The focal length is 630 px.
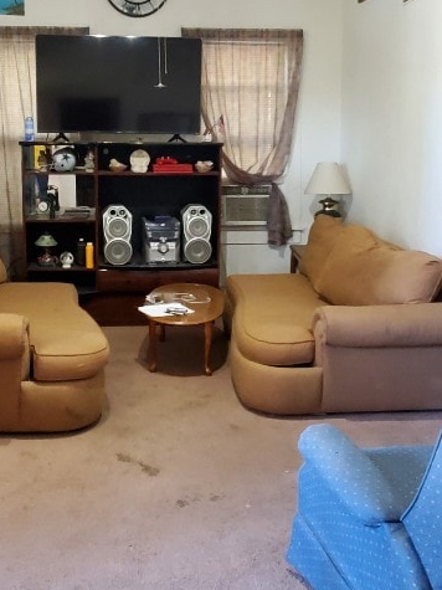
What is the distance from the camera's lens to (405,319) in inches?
124

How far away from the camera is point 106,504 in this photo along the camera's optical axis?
2459 millimetres

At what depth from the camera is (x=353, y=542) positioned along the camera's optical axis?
169 cm

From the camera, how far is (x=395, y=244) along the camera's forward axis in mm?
4278

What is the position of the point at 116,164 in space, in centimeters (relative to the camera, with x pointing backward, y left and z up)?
(-465, 78, 98)

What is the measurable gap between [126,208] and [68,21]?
1.51 meters

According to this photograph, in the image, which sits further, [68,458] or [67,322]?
[67,322]

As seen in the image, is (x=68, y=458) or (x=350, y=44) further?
(x=350, y=44)

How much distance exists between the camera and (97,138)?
4863mm

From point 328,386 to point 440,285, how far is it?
79 centimetres

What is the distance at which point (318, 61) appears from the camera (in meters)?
5.10

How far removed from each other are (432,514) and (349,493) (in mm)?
289

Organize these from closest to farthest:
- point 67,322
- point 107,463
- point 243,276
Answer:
1. point 107,463
2. point 67,322
3. point 243,276

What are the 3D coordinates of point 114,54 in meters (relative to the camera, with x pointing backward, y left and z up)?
(-4.54, 0.78, 1.77)

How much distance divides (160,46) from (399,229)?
7.11ft

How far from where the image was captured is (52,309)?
365 cm

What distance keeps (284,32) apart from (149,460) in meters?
3.62

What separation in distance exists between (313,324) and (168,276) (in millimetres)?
1691

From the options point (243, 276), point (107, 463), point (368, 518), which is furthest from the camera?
point (243, 276)

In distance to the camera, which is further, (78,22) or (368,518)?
(78,22)

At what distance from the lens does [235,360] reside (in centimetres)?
343

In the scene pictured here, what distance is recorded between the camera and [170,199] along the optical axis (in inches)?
201

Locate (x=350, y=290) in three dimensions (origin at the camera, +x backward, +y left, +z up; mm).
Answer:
(-3613, -721, 32)
